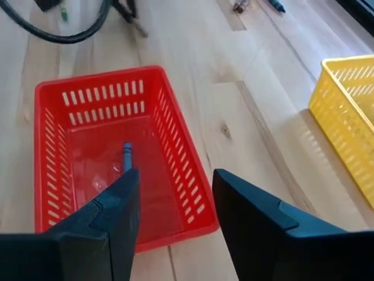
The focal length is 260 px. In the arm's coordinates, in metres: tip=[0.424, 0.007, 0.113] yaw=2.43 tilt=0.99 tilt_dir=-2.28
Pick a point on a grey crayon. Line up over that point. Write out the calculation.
Grey crayon: at (127, 153)
Where the gripper would land: (169, 248)
Offset right in the picture ≈ -0.038 m
Offset up in the picture ≈ 0.078 m
Picture right, in the arm's axes = (cos(yaw), sin(yaw)) = (cos(2.43), sin(2.43)) = (-0.757, 0.653)
Picture up, in the arm's axes = (-sin(yaw), cos(yaw)) = (-0.653, -0.757)
Move = offset right × picture right + offset up × picture up = -0.038 × (-0.757, 0.653) + 0.078 × (-0.653, -0.757) = (-0.022, -0.084) m
Goal = tip + move = (0.424, 0.007) + (-0.022, -0.084) = (0.402, -0.077) m
Distance to move = √((-0.022)² + (-0.084)²) = 0.087 m
Lined up to begin with (within 0.02 m)? 0.087 ≥ 0.02, so no
